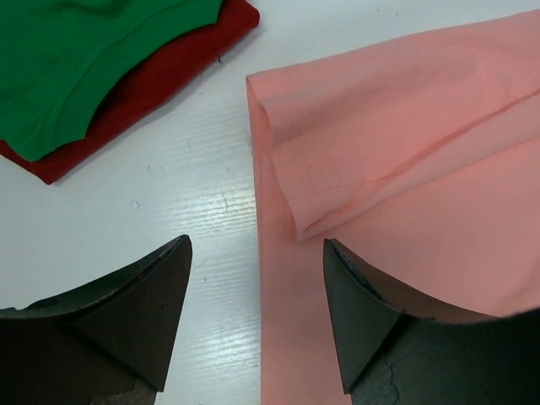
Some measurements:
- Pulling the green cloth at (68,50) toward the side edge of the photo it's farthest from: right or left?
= right
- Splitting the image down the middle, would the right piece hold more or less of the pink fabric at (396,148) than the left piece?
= more
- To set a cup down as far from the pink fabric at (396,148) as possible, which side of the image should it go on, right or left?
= left
